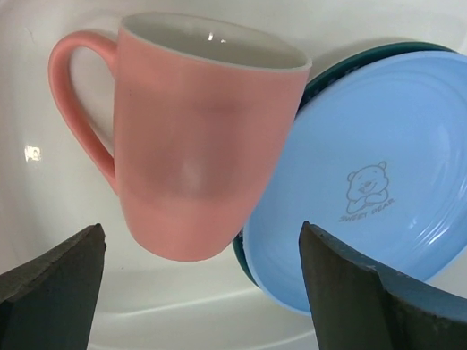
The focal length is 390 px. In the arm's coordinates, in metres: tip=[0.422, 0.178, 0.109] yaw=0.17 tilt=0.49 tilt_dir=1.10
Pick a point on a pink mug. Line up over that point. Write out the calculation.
Pink mug: at (210, 76)
Going straight down, the gripper lands at: (187, 207)
Offset right in the image: about 0.008 m
Offset up in the image: about 0.057 m
Image right, in the arm's axes = (cos(yaw), sin(yaw)) = (cos(0.17), sin(0.17)) = (0.986, 0.169)
Image up, in the arm's axes = (-sin(yaw), cos(yaw)) = (-0.169, 0.986)
Move = offset right * image right + offset up * image up = 0.008 * (0.986, 0.169) + 0.057 * (-0.169, 0.986) = (-0.002, 0.058) m
Target = tip + move = (0.422, 0.178) + (-0.002, 0.058) = (0.420, 0.236) m
Length of the move = sqrt((-0.002)^2 + 0.058^2) = 0.058 m
Already lined up (within 0.02 m)? 0.058 >= 0.02, so no
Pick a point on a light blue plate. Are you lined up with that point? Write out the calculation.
Light blue plate: at (397, 162)
Going straight down, the gripper lands at: (187, 207)
Offset right in the image: about 0.170 m
Offset up in the image: about -0.028 m (as if seen from straight overhead; perspective puts the point's pixel above the landing spot)
Image right, in the arm's axes = (cos(yaw), sin(yaw)) = (cos(0.17), sin(0.17)) = (0.986, 0.169)
Image up, in the arm's axes = (-sin(yaw), cos(yaw)) = (-0.169, 0.986)
Move = offset right * image right + offset up * image up = 0.170 * (0.986, 0.169) + (-0.028) * (-0.169, 0.986) = (0.172, 0.001) m
Target = tip + move = (0.422, 0.178) + (0.172, 0.001) = (0.594, 0.179) m
Length of the move = sqrt(0.172^2 + 0.001^2) = 0.172 m
Lined up (within 0.02 m)? 0.172 >= 0.02, so no
